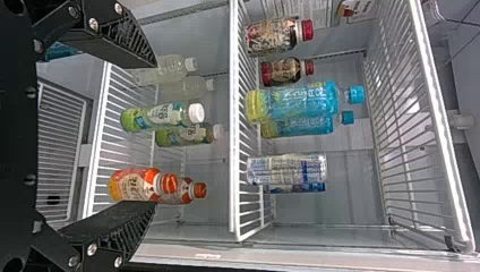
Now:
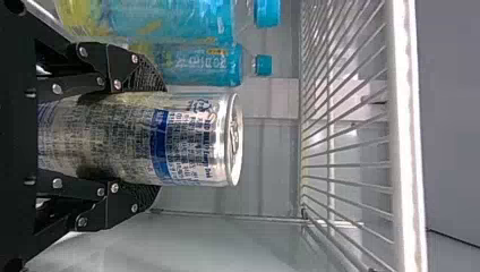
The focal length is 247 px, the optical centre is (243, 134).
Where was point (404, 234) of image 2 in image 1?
[454, 209]
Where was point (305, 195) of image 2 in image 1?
[389, 206]
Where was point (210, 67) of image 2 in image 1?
[313, 124]
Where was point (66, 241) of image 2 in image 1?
[251, 235]
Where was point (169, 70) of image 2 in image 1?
[286, 129]
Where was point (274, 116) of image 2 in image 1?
[354, 148]
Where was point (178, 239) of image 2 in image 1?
[311, 235]
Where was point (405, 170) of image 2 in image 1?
[450, 179]
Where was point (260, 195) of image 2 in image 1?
[352, 209]
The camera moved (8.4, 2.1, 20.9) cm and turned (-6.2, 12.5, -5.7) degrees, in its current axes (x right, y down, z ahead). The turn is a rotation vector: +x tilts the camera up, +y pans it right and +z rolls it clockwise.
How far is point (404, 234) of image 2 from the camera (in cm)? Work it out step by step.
Match in image 1: (454, 209)
Lens distortion: small
Corrected for the turn = (454, 209) rotated by (6.2, -12.5, 5.7) degrees = (365, 187)
Shift in y = 187 − 234 = -47 px
Pixels from centre = 187 − 134 = 53 px
Depth = (focal length × move down − pixels from centre × move ahead) ÷ shift = (247 × 2.1 − 53 × 20.9) ÷ (-47) = (518.7 − 1107.7) ÷ (-47) = -589 ÷ (-47) = 12.5 cm
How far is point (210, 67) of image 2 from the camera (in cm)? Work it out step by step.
Match in image 1: (313, 124)
Lens distortion: small
Corrected for the turn = (313, 124) rotated by (6.2, -12.5, 5.7) degrees = (260, 102)
Shift in x = 260 − 210 = 50 px
Pixels from centre = 260 − 243 = 17 px
Depth = (focal length × move right − pixels from centre × move ahead) ÷ shift = (247 × 8.4 − 17 × 20.9) ÷ 50 = (2074.8 − 355.3) ÷ 50 = 1719.5 ÷ 50 = 34.4 cm
